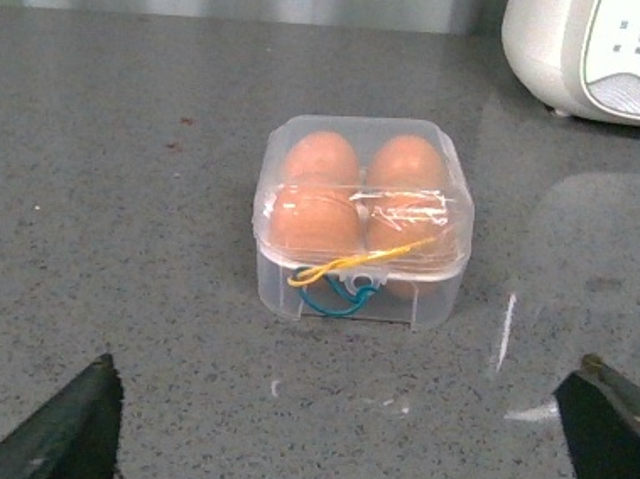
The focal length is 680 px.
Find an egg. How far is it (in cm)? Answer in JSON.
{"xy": [323, 156], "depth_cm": 33.9}
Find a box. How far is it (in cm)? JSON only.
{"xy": [365, 211], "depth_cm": 31.1}
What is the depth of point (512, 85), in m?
0.623
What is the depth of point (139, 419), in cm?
26.4
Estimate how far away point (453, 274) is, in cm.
30.8
